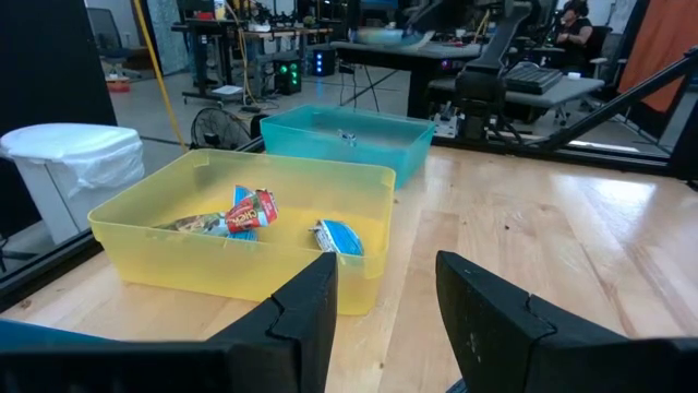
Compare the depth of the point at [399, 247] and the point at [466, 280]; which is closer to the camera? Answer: I'd say the point at [466, 280].
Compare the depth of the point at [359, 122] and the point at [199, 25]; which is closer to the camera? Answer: I'd say the point at [359, 122].
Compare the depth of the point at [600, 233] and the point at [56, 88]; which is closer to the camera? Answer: I'd say the point at [600, 233].
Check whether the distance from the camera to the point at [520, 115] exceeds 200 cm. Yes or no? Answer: No
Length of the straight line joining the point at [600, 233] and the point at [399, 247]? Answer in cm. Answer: Approximately 26.9 cm.
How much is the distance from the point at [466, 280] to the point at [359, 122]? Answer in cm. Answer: My estimate is 64.9 cm.
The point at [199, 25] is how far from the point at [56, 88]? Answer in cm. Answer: The distance is about 205.3 cm.
